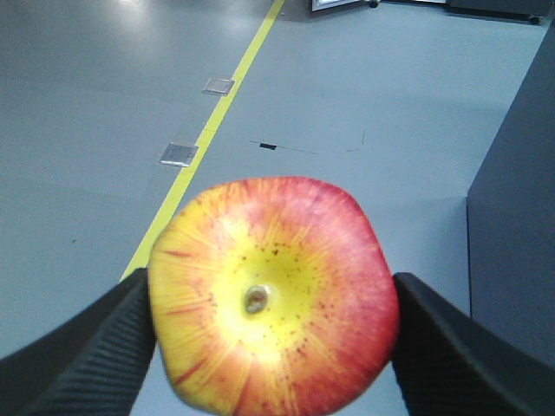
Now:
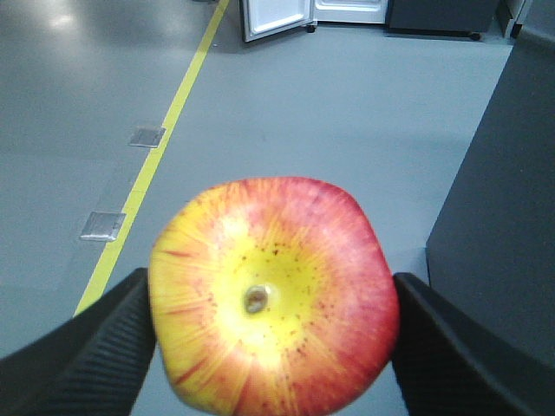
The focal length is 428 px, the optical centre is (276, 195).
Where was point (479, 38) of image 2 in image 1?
[537, 22]
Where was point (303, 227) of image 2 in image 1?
moved
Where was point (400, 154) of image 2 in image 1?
[449, 118]
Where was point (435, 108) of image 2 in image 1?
[488, 81]
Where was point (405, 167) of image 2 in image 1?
[453, 129]
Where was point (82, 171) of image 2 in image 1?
[161, 110]
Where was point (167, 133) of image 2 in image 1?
[236, 84]
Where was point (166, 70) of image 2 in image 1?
[236, 32]
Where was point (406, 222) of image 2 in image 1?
[450, 174]
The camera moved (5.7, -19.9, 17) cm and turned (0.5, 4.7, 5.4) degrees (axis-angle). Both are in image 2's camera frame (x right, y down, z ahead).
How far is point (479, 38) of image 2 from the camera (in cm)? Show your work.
Same point in image 1: (537, 22)
Lens distortion: small
With the camera's turn undone = (537, 22) rotated by (-0.5, -4.7, -5.4) degrees = (474, 13)
Shift in y = 13 - 38 = -25 px
Pixels from centre = 13 - 195 = -182 px
Depth = (focal length * move down - pixels from centre * move ahead) / shift = (428 * (-19.9) - (-182) * 17) / (-25) = (-8517.2 - (-3094)) / (-25) = -5423.2 / (-25) = 216.9 cm
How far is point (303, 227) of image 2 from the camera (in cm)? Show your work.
Same point in image 1: it moved, so can't triangulate
Depth ≈ 10.5 cm
